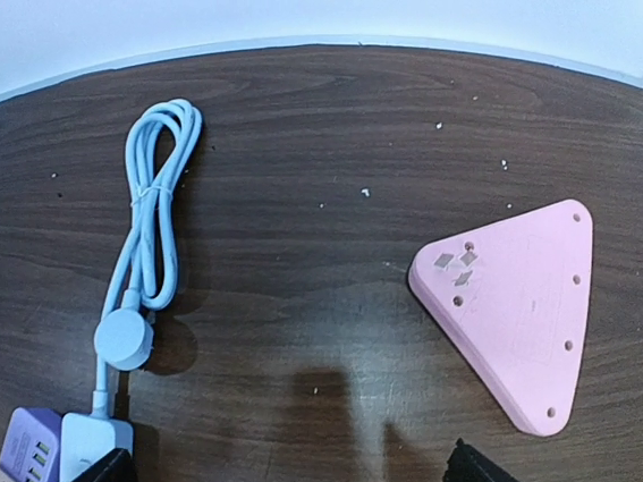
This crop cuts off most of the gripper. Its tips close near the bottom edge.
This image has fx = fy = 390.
depth at the flat pink triangular adapter at (513, 307)	19.0 centimeters.
the flat pink triangular adapter at (513, 307) lateral side relative to the gripper	Right.
